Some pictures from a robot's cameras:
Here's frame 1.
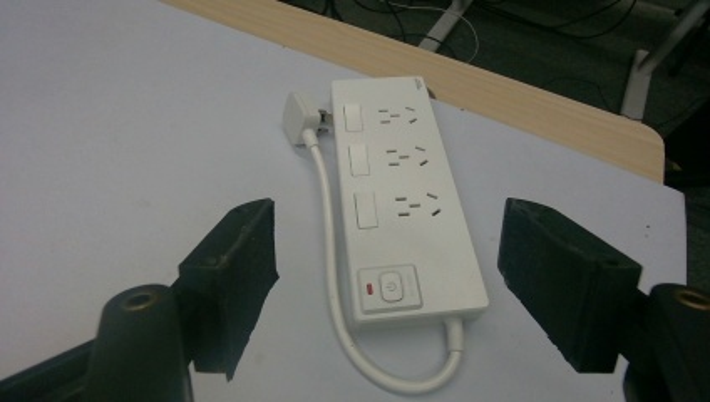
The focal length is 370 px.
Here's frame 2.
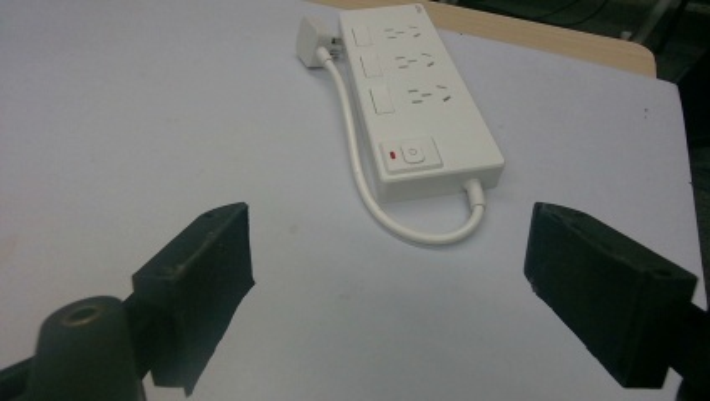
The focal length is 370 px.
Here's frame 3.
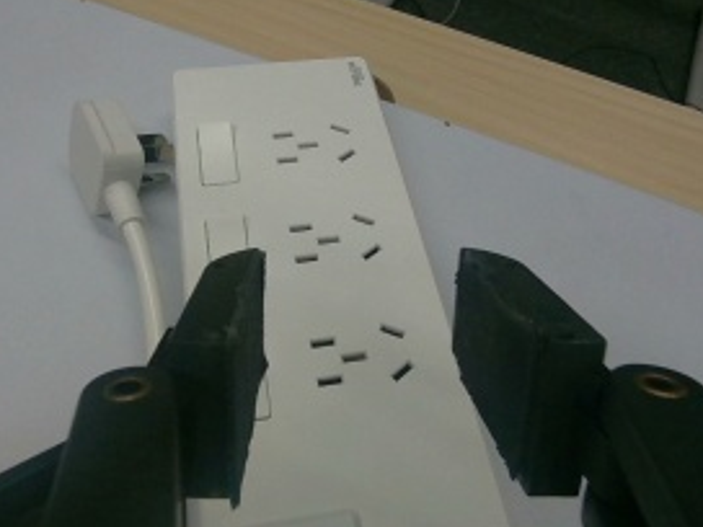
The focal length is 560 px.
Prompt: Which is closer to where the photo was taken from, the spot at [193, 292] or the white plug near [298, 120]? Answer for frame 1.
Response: Going with the spot at [193, 292].

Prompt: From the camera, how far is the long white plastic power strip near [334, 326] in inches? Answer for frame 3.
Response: Approximately 7.3 inches.

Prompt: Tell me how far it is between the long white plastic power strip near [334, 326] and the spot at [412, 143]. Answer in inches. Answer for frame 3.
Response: Just about 4.4 inches.

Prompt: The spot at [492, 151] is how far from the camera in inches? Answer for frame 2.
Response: Its depth is about 9.8 inches.

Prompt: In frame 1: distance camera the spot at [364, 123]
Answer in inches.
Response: Close to 11.9 inches.

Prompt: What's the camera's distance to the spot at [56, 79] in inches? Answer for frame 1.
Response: The spot at [56, 79] sits about 14.0 inches away.

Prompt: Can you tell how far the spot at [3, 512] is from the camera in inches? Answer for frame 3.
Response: That's 2.4 inches.

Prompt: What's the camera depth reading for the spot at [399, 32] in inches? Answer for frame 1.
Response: It's roughly 57.3 inches from the lens.

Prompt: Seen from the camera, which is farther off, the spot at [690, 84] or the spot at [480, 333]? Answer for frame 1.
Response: The spot at [690, 84], I'd say.

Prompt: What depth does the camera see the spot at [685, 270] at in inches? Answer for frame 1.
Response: The spot at [685, 270] sits about 10.6 inches away.

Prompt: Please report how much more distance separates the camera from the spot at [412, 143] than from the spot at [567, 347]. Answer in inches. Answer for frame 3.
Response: About 7.3 inches further away.

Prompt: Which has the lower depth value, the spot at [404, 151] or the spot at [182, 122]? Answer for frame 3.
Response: The spot at [182, 122] is nearer.

